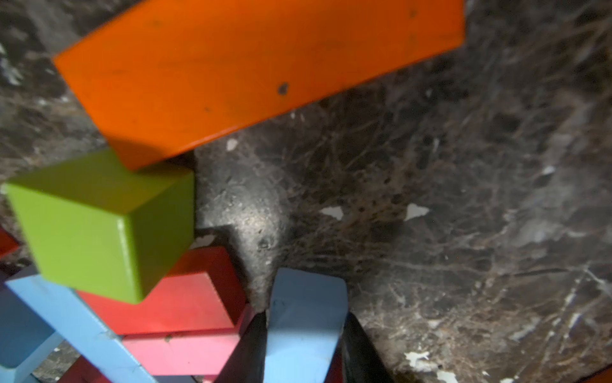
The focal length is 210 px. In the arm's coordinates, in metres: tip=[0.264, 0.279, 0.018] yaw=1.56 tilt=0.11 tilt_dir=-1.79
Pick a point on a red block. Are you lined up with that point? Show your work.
Red block: at (185, 298)
Going straight down, the gripper lands at: (304, 319)
Offset right in the image ≈ -0.044 m
Offset up in the image ≈ 0.019 m
Image right, in the arm's axes = (cos(yaw), sin(yaw)) = (cos(1.56), sin(1.56)) = (0.011, 1.000)
Image up, in the arm's axes = (-sin(yaw), cos(yaw)) = (-1.000, 0.011)
Move = offset right * image right + offset up * image up = -0.044 * (0.011, 1.000) + 0.019 * (-1.000, 0.011) = (-0.019, -0.044) m
Target = tip + move = (0.264, 0.279) + (-0.019, -0.044) = (0.245, 0.235) m
Length of the move = sqrt((-0.019)^2 + (-0.044)^2) = 0.048 m
Lined up (within 0.02 m)? 0.048 >= 0.02, so no
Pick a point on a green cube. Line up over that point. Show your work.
Green cube: at (99, 225)
Going straight down, the gripper lands at: (304, 319)
Offset right in the image ≈ -0.047 m
Offset up in the image ≈ 0.058 m
Image right, in the arm's axes = (cos(yaw), sin(yaw)) = (cos(1.56), sin(1.56)) = (0.011, 1.000)
Image up, in the arm's axes = (-sin(yaw), cos(yaw)) = (-1.000, 0.011)
Move = offset right * image right + offset up * image up = -0.047 * (0.011, 1.000) + 0.058 * (-1.000, 0.011) = (-0.059, -0.046) m
Target = tip + move = (0.264, 0.279) + (-0.059, -0.046) = (0.205, 0.233) m
Length of the move = sqrt((-0.059)^2 + (-0.046)^2) = 0.075 m
Lined up already (within 0.02 m)? 0.075 >= 0.02, so no
